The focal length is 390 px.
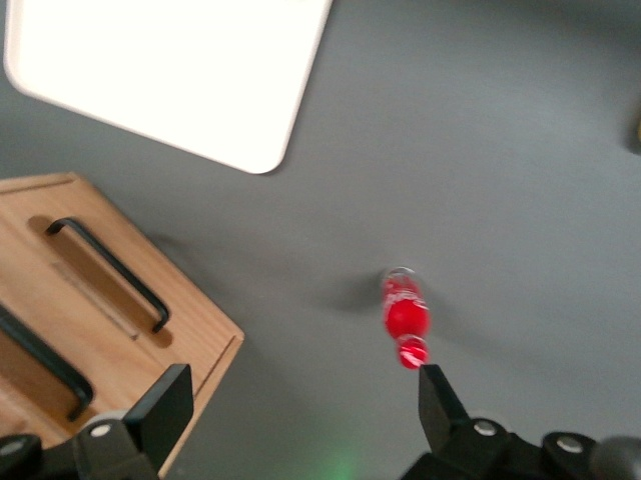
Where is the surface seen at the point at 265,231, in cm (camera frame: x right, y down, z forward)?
(-8.3, -1.3, 54.4)

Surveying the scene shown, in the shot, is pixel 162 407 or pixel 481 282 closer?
pixel 162 407

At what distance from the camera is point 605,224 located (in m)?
0.50

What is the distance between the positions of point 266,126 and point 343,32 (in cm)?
14.7

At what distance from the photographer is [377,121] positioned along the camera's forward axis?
48.9cm

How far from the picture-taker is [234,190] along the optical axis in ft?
1.74

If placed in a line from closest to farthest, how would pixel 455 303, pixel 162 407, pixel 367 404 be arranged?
1. pixel 162 407
2. pixel 455 303
3. pixel 367 404

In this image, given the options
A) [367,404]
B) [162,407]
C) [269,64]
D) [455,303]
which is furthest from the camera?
[367,404]

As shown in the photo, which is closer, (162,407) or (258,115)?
(162,407)

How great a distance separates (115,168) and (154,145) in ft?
0.23

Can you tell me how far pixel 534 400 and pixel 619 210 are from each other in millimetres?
304

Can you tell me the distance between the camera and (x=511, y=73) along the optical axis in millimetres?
460

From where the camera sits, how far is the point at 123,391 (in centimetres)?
36.1

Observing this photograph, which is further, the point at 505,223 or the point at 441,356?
the point at 441,356

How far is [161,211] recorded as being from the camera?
1.799 feet

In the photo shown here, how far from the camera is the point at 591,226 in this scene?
0.50 metres

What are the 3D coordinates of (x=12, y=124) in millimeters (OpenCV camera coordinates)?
(-433, -162, 530)

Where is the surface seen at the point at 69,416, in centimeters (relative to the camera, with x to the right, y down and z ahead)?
(-20.2, 13.9, 30.2)

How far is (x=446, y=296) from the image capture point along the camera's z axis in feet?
1.80

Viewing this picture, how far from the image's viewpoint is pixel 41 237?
41.1 cm

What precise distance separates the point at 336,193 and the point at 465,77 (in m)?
0.21

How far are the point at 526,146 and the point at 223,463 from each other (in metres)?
0.69

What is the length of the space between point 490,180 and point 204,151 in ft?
1.24
